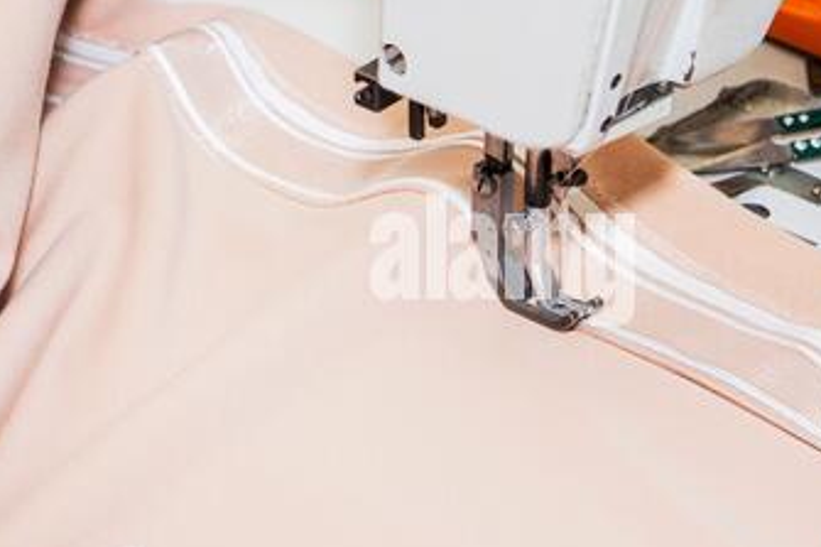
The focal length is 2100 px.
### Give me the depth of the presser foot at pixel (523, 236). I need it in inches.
The presser foot at pixel (523, 236) sits about 21 inches away.

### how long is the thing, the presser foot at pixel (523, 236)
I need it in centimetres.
5 centimetres or so.

